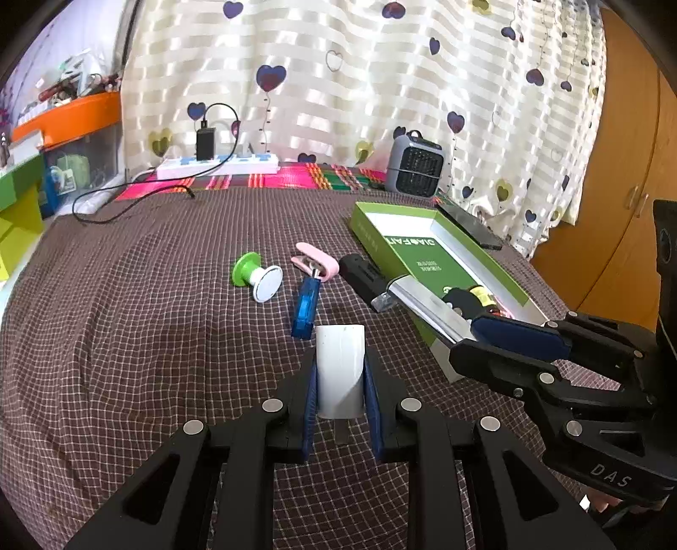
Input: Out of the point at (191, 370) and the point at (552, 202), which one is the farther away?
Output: The point at (552, 202).
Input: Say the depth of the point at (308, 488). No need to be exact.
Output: About 11 centimeters.
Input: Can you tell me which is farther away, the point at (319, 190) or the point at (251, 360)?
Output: The point at (319, 190).
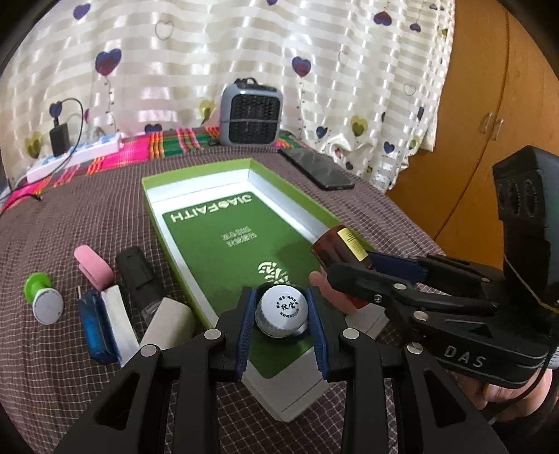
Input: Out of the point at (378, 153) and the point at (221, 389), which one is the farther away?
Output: The point at (378, 153).
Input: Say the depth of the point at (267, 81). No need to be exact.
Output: About 46 centimeters.
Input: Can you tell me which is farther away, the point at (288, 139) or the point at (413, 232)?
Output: The point at (288, 139).
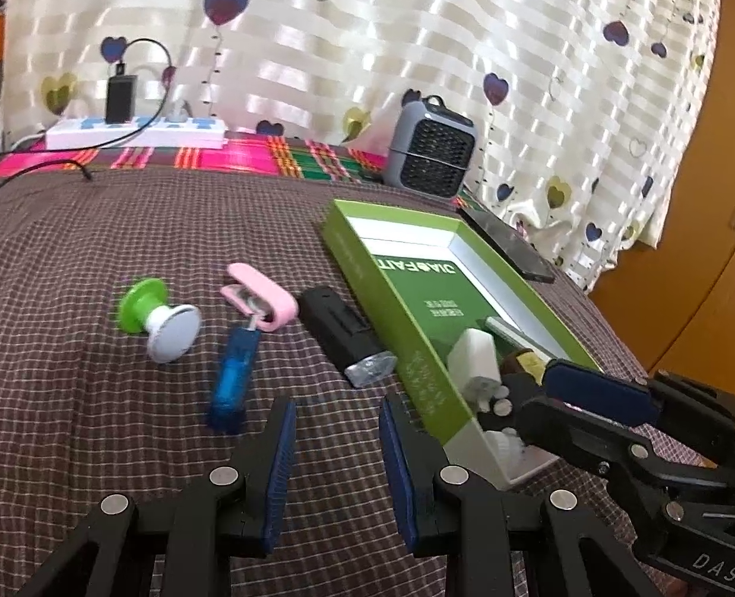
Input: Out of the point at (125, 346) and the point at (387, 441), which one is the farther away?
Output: The point at (125, 346).
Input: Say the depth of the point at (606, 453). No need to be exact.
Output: About 10 centimeters.
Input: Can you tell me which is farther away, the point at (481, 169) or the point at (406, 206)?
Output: The point at (481, 169).
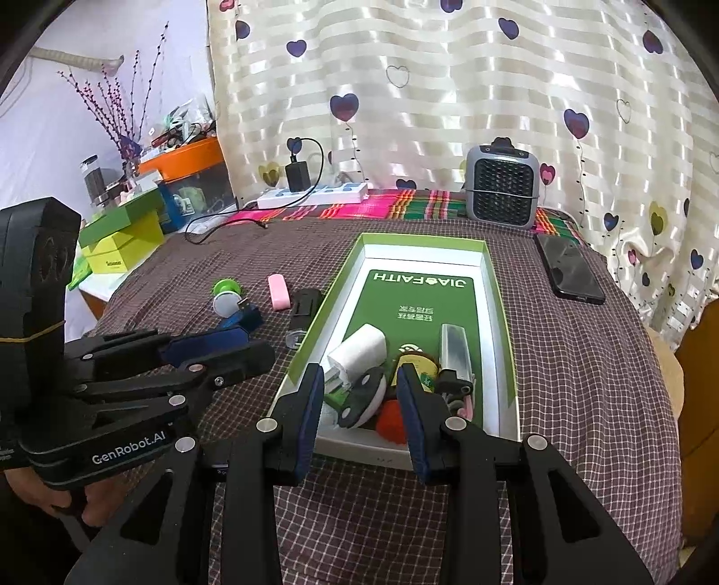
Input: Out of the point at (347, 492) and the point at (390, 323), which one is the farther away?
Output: The point at (390, 323).
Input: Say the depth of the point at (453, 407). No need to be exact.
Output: About 16 centimeters.
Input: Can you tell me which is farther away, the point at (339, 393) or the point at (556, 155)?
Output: The point at (556, 155).
